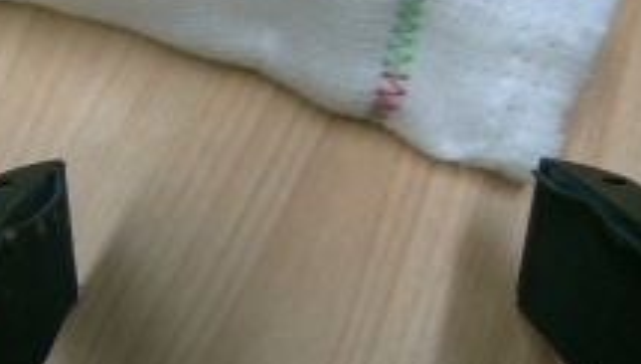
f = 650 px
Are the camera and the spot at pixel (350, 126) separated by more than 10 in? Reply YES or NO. NO
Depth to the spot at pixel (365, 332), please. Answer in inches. That's 4.0 in.
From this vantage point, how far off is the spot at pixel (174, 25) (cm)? The spot at pixel (174, 25) sits about 11.4 cm away.
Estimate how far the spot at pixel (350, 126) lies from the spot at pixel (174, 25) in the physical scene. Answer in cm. It's about 3.6 cm.
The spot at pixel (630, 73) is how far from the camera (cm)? Around 12.5 cm.
